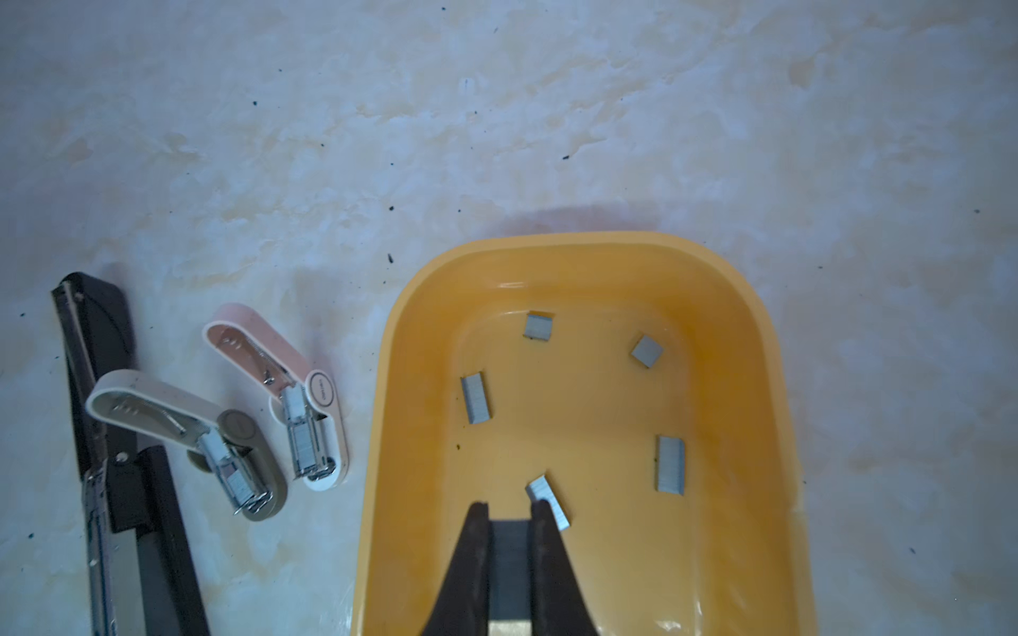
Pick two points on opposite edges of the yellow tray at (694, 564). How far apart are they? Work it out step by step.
Real span ≈ 16.2 cm
Edges: (372, 434), (792, 434)
Span in pixels = 792 - 372 = 420 px
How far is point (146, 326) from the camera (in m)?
0.274
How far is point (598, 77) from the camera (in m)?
0.251
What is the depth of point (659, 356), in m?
0.199
